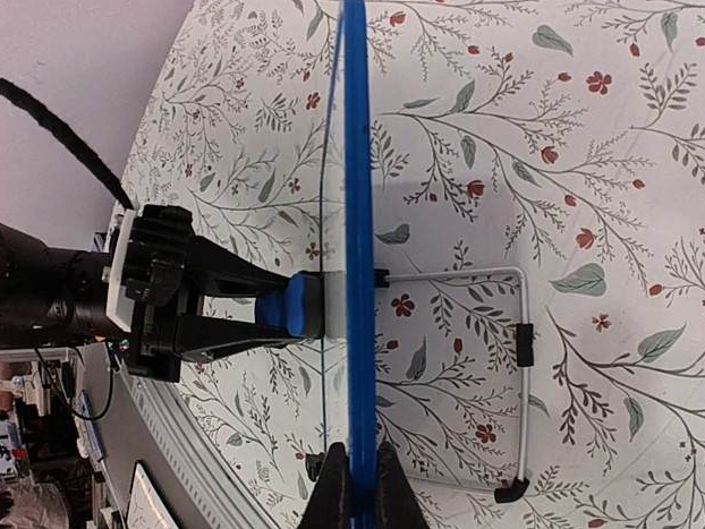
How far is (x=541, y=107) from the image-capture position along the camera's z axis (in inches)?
8.35

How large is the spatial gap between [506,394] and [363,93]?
20.7 cm

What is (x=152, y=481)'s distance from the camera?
50.2 cm

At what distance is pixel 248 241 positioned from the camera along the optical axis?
366 mm

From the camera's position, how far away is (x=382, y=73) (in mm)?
283

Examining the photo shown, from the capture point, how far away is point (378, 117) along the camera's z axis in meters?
0.28

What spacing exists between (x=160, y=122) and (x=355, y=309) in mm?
573

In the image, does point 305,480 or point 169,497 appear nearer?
point 305,480

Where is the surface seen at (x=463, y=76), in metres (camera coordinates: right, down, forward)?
(0.078, -0.133, 0.244)

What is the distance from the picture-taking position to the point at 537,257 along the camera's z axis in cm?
21.4

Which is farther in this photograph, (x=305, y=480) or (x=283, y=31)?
(x=283, y=31)

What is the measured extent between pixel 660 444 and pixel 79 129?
0.83m

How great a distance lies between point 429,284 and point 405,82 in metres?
0.15

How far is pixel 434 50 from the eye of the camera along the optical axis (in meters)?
0.26

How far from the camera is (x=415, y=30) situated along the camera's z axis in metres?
0.27

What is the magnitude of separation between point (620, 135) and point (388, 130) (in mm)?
165

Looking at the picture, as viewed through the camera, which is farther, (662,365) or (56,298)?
(56,298)

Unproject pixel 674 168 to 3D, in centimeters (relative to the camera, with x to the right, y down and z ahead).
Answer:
(18.5, -5.5, 16.3)

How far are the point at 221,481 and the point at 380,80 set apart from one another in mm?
453

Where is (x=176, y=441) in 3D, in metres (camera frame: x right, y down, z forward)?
(-0.238, 0.239, 0.449)

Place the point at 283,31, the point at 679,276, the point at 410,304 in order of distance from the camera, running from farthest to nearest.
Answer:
the point at 283,31, the point at 410,304, the point at 679,276

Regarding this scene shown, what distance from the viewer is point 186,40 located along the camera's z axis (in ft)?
1.62

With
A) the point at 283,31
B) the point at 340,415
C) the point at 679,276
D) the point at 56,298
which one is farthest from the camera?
the point at 283,31
